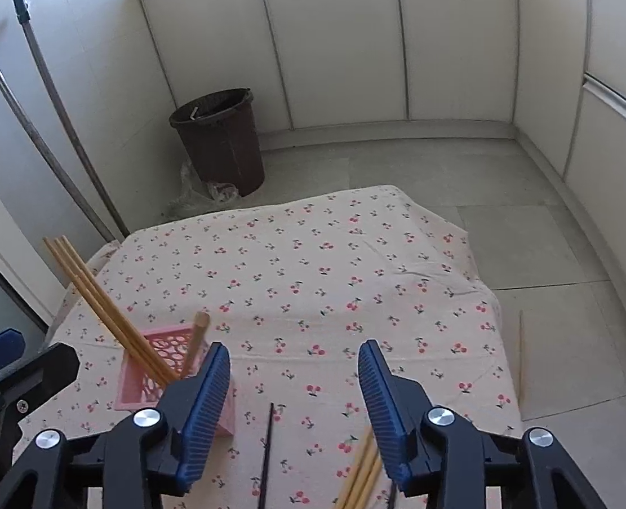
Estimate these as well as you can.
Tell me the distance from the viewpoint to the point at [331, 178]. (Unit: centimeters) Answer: 108.0
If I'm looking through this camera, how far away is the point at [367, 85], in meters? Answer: 1.041
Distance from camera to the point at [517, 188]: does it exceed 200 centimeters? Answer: no
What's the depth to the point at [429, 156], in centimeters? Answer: 110.4
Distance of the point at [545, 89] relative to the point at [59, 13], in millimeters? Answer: 1321
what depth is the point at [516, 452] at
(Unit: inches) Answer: 2.7
